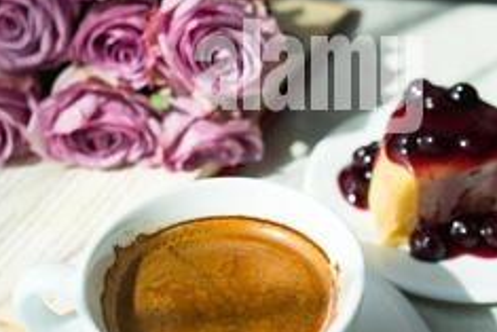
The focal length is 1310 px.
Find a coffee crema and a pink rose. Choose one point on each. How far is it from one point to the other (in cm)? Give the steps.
Coffee crema: at (218, 297), depth ≈ 46.2 cm
Pink rose: at (214, 47), depth ≈ 55.7 cm
Difference in the image plane ≈ 9.2 cm
Depth difference = 55.7 − 46.2 = 9.5 cm
Distance = √(difference in the image plane² + depth difference²) = √(9.2² + 9.5²) = 13.2 cm
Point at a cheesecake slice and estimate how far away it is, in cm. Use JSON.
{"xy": [457, 163], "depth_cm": 54.8}
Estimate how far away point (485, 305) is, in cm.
51.3
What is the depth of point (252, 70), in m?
0.560
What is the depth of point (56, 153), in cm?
58.1
